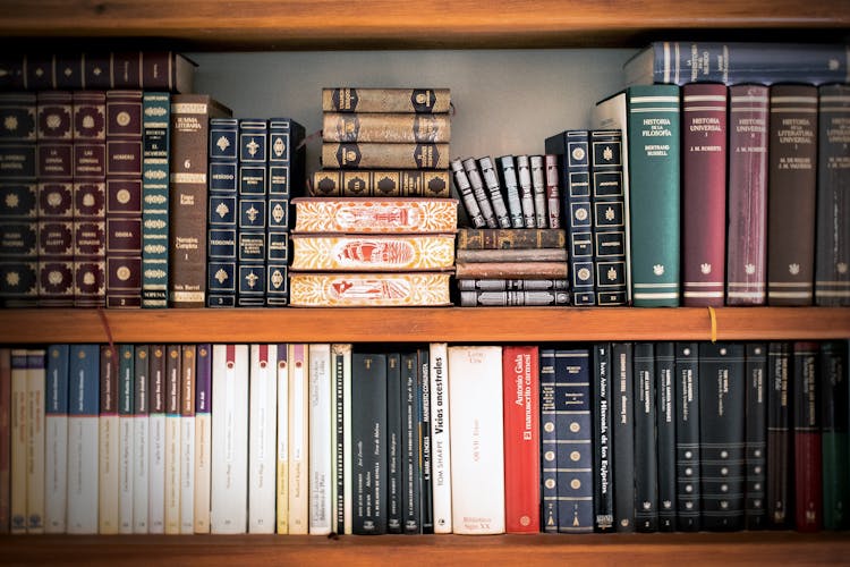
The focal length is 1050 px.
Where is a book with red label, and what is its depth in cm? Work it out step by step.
Position in the image: (704, 194)
Endpoints: (704, 83), (704, 305)
Apparent size = 305 − 83 = 222 px
Actual size ≈ 25.1 cm
Distance = focal length × actual size ÷ apparent size = 1050 × 25.1 ÷ 222 = 118.7 cm
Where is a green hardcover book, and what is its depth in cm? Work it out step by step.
Position in the image: (654, 194)
Endpoints: (654, 85), (654, 305)
Apparent size = 305 − 85 = 220 px
Actual size ≈ 24.9 cm
Distance = focal length × actual size ÷ apparent size = 1050 × 24.9 ÷ 220 = 118.8 cm
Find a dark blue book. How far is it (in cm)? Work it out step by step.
Position in the image: (222, 213)
Endpoints: (220, 306), (224, 118)
Apparent size = √((224 − 220)² + (306 − 118)²) = 188 px
Actual size ≈ 21.7 cm
Distance = focal length × actual size ÷ apparent size = 1050 × 21.7 ÷ 188 = 121.2 cm
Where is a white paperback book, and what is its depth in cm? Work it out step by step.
Position in the image: (477, 439)
Endpoints: (475, 346), (477, 532)
Apparent size = √((477 − 475)² + (532 − 346)²) = 186 px
Actual size ≈ 21.3 cm
Distance = focal length × actual size ÷ apparent size = 1050 × 21.3 ÷ 186 = 120.2 cm
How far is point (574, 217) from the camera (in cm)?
120.8
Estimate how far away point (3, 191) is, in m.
1.202
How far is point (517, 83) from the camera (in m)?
1.363
